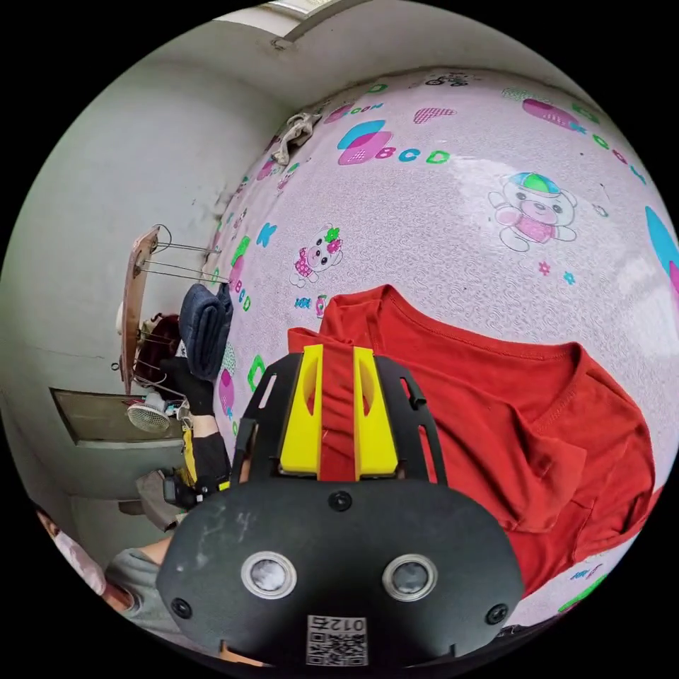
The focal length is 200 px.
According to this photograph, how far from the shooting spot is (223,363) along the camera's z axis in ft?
2.525

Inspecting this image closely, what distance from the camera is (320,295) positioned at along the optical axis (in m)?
0.436

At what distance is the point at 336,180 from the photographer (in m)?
0.465

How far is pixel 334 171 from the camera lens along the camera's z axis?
0.479 metres

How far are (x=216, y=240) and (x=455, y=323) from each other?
174.5cm

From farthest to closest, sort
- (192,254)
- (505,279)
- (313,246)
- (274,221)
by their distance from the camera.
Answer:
1. (192,254)
2. (274,221)
3. (313,246)
4. (505,279)

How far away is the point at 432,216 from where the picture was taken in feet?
0.950

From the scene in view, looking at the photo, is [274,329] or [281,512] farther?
[274,329]

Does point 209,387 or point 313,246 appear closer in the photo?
point 313,246

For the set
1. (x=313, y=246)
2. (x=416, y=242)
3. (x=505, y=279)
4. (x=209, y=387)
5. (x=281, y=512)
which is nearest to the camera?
(x=281, y=512)

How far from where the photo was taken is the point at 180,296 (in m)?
1.421

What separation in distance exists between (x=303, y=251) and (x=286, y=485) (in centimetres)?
54.7

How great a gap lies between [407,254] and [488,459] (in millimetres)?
344

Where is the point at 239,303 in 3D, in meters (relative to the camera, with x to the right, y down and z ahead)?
(-0.398, -0.166, 0.725)

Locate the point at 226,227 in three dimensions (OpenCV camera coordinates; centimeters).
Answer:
(-81.7, -85.5, 115.6)

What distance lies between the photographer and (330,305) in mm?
386

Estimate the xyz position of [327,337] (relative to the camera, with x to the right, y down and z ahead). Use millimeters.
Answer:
(-22, -16, 374)

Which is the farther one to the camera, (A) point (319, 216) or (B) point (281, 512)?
(A) point (319, 216)

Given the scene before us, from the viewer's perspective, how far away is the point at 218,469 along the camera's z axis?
0.632m

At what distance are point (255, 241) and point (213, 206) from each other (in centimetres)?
106.6

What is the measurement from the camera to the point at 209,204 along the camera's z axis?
115.5 centimetres

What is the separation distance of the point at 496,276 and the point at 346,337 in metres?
0.269

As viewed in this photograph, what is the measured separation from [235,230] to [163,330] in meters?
1.014
